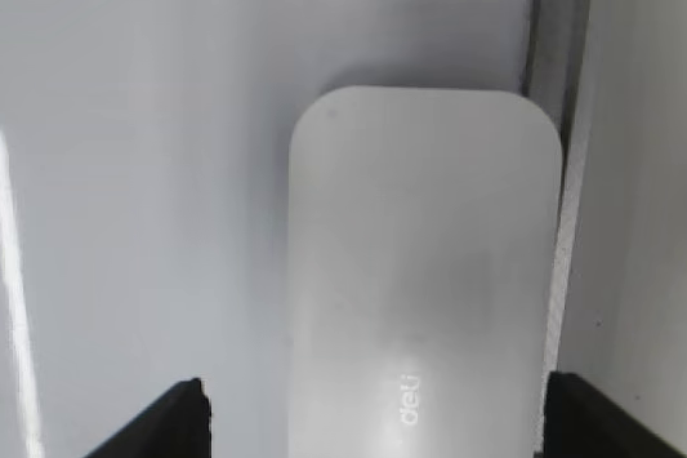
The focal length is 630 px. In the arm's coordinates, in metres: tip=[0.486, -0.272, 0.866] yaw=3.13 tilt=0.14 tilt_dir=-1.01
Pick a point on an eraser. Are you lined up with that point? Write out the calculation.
Eraser: at (414, 323)
Where the gripper would land: (380, 351)
Error right in the image ≈ 0.008 m
Error up in the image ≈ 0.007 m
Image right, in the arm's axes = (cos(yaw), sin(yaw)) = (cos(3.13), sin(3.13)) = (-1.000, 0.012)
Image up, in the arm's axes = (-sin(yaw), cos(yaw)) = (-0.012, -1.000)
Move = error right · image right + error up · image up = 0.008 · (-1.000, 0.012) + 0.007 · (-0.012, -1.000) = (-0.008, -0.007) m
New position = tip + move = (0.486, -0.272) + (-0.008, -0.007) = (0.478, -0.279) m
Length of the move = √((-0.008)² + (-0.007)²) = 0.011 m
Lined up (within 0.02 m)? 0.011 < 0.02, so yes
